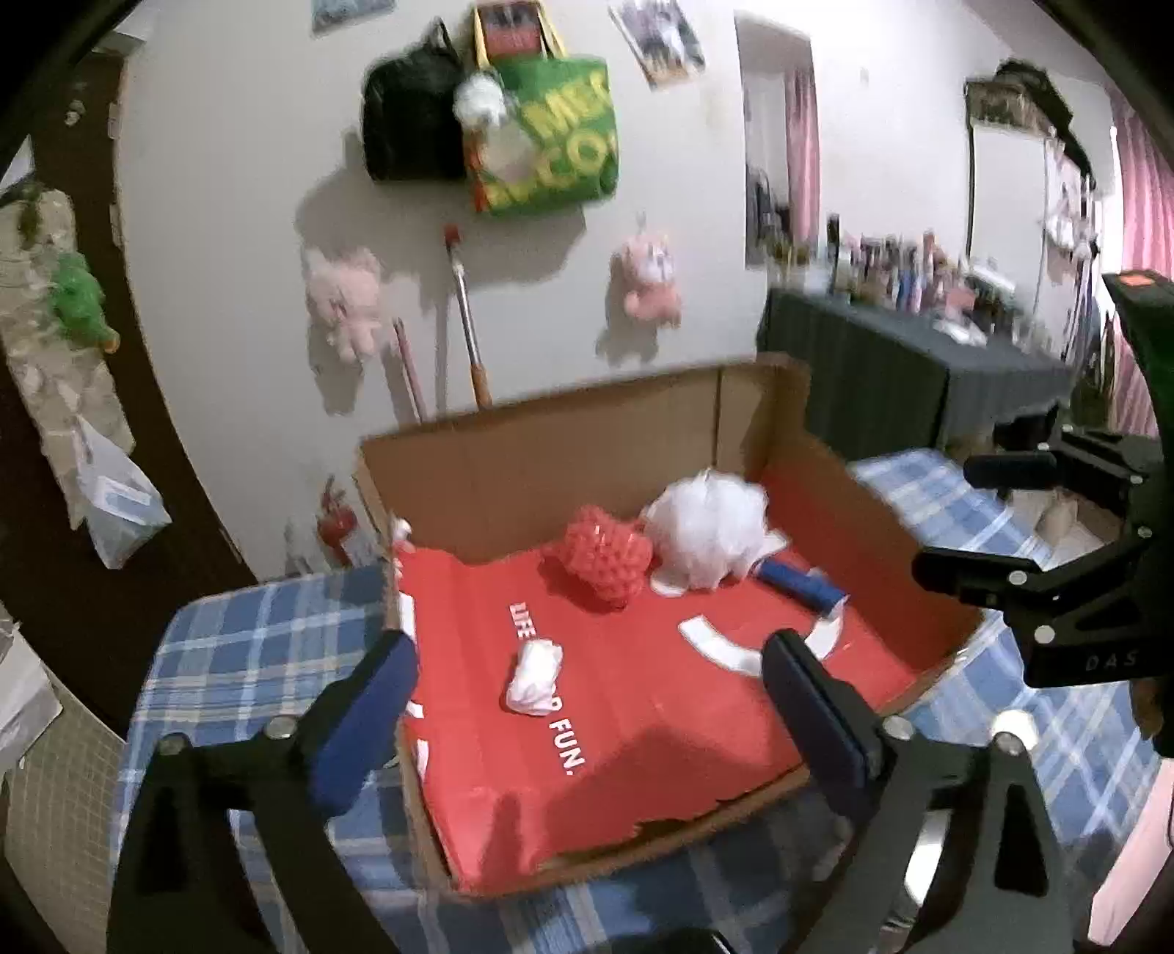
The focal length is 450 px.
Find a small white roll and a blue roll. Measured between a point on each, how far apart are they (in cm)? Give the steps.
Small white roll: at (534, 677), depth ≈ 26.9 cm
Blue roll: at (800, 585), depth ≈ 32.0 cm
Gap across the image ≈ 20.5 cm
Depth gap = 32.0 - 26.9 = 5.1 cm
Total distance = √(gap across the image² + depth gap²) = √(20.5² + 5.1²) = 21.1 cm
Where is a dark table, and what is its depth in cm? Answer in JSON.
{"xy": [903, 375], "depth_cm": 81.1}
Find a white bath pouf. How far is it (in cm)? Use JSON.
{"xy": [706, 523], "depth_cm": 32.2}
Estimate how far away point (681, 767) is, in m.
0.231
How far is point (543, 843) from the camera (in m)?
0.196
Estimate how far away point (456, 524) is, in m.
0.349
